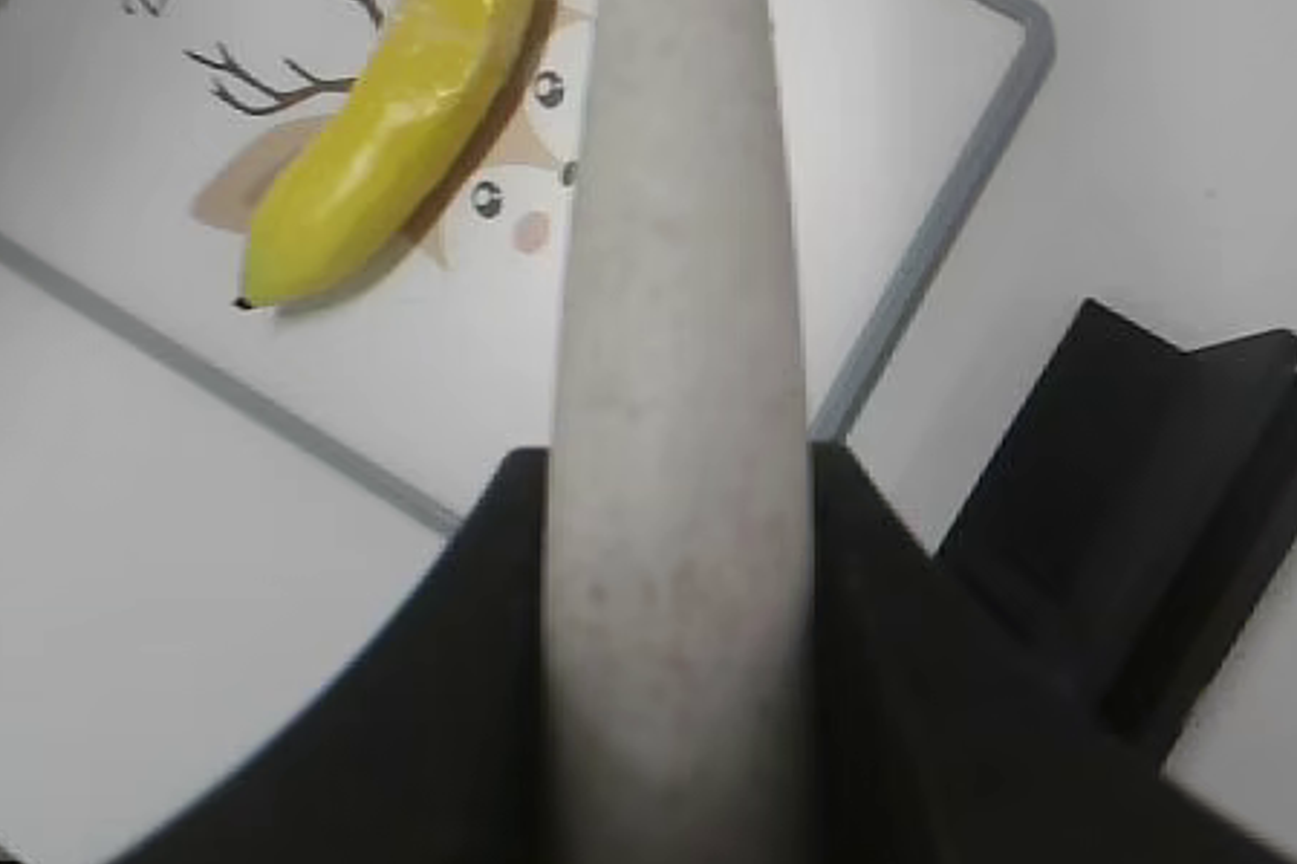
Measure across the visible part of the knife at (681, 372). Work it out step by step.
Physical span ≈ 1.8 cm
Edge pixels: (558, 372), (801, 372)
Apparent span = 801 - 558 = 243 px
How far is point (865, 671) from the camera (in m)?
0.08
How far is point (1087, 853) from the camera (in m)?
0.07
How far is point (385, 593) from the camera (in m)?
0.43
